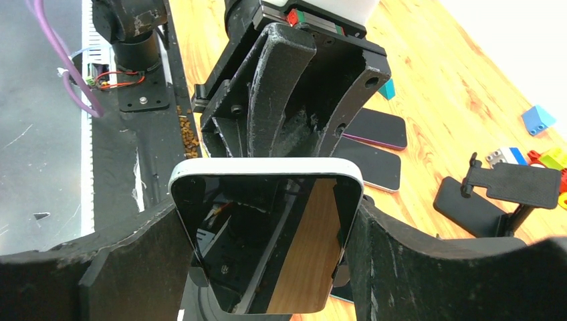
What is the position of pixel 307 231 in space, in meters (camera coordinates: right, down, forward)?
(0.010, 0.028, 0.112)

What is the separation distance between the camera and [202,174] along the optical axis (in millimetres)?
95

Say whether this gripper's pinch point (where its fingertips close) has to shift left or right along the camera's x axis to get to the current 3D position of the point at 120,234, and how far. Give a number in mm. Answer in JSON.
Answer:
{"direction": "left", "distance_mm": 41}

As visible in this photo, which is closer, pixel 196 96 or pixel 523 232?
pixel 196 96

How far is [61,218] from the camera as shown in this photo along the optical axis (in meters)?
0.33

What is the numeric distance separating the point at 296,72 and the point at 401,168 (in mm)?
390

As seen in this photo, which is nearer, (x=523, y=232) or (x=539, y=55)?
(x=523, y=232)

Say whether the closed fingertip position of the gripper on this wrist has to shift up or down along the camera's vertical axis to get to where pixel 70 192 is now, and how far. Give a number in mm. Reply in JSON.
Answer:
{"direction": "down", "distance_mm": 24}

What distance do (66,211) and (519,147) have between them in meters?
0.75

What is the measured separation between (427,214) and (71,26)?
0.66 meters

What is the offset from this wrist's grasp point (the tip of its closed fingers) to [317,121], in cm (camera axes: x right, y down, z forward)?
(2.8, -4.0, 1.8)

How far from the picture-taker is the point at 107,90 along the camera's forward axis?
43.1 cm

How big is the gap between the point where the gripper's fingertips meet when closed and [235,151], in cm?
3.4

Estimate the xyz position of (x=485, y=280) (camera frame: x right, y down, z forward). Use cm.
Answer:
(3.1, 1.9, 4.3)

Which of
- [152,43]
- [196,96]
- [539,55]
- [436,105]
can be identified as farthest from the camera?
[539,55]

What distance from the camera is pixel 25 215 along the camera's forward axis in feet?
1.07

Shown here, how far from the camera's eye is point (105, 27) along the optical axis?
0.36 meters

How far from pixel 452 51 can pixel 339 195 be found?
0.73 metres

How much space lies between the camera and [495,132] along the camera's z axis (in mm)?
554

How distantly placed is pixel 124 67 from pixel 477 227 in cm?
59.3

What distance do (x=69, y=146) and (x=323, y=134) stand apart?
14.59 inches

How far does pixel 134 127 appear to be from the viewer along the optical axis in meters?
0.41

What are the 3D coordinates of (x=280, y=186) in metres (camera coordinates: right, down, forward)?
(0.000, 0.010, 0.100)

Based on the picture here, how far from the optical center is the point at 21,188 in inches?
13.36

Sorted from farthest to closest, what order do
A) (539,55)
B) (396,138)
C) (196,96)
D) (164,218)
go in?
(539,55) → (396,138) → (196,96) → (164,218)

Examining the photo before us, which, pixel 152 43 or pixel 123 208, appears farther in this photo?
pixel 152 43

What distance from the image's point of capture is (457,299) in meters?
0.05
